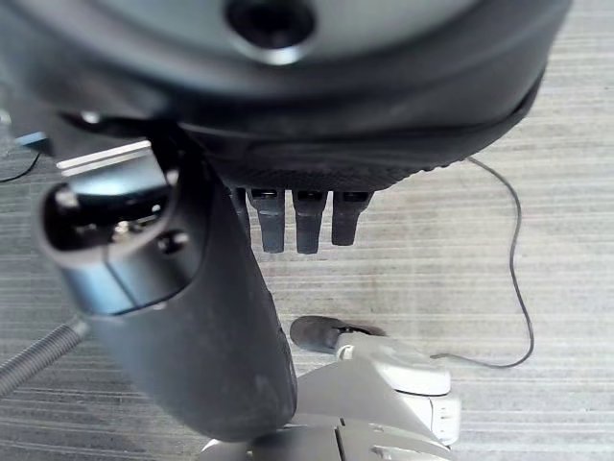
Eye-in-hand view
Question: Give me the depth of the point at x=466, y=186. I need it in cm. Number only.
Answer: 63.0

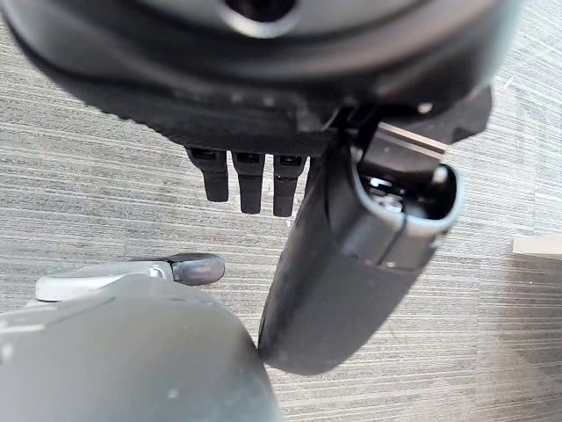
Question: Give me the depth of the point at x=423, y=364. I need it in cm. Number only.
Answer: 77.1

